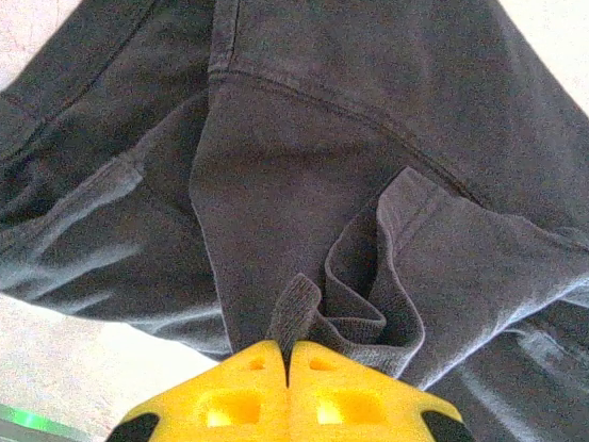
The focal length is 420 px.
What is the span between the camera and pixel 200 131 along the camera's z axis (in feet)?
0.606

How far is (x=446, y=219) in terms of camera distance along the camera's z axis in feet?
0.651

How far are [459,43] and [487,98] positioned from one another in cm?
3.3

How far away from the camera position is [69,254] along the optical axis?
154 mm

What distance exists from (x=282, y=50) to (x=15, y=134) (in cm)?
12.0

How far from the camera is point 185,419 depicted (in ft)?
0.205

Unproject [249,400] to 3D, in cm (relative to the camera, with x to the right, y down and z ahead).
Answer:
(-0.8, 3.1, 7.2)

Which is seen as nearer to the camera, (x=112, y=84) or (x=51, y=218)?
(x=51, y=218)

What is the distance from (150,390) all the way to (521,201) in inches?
8.67

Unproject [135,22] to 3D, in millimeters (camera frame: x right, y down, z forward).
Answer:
(-71, -88, 181)

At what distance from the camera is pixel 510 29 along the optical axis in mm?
232

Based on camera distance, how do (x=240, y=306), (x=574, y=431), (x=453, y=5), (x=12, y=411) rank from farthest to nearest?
(x=574, y=431) → (x=453, y=5) → (x=12, y=411) → (x=240, y=306)

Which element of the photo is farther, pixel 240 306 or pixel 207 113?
pixel 207 113

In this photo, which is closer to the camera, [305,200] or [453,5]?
[305,200]

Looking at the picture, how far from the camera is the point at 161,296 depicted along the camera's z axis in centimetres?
17.5

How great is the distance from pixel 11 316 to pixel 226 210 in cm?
11.2

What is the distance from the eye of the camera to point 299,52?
7.69 inches

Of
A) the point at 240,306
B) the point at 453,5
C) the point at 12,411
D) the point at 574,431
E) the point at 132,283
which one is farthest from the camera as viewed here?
the point at 574,431

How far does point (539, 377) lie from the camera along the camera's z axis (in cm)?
25.5

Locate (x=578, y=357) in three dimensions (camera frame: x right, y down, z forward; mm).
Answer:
(170, 81, 253)

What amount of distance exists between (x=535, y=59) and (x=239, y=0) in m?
0.174

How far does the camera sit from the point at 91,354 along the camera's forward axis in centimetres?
19.7

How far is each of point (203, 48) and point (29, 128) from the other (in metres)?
0.083
